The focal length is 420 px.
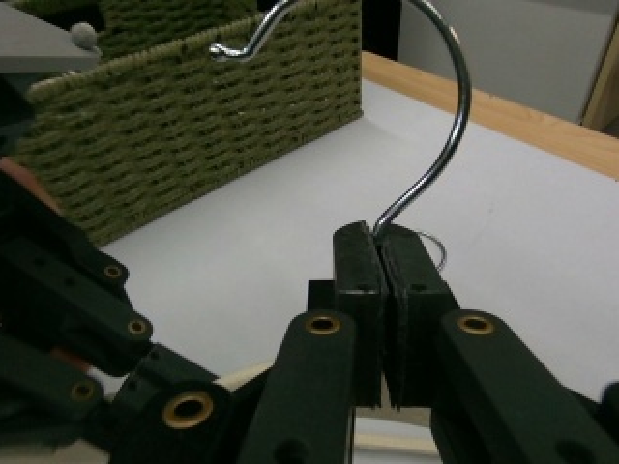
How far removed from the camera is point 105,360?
0.135 meters

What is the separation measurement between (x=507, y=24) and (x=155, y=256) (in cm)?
137.1

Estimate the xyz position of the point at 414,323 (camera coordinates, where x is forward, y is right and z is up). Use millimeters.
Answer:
(77, 20, -17)

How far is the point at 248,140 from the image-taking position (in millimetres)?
353

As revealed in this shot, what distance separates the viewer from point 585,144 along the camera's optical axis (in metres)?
0.381

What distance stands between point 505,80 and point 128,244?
140.4cm

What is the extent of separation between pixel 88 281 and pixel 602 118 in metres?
1.617

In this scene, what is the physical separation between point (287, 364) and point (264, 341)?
0.191m

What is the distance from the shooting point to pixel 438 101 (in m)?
0.466

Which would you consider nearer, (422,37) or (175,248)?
(175,248)

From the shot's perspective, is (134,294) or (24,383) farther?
(134,294)

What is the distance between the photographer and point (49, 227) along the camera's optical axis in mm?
140

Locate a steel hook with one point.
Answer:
(463,89)

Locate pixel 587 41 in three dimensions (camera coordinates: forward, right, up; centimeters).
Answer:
(114.2, 79.3, 54.5)

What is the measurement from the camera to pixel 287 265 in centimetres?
28.8

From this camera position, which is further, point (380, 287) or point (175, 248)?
point (175, 248)

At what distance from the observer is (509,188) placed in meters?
0.318

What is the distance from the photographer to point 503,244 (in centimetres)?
27.8
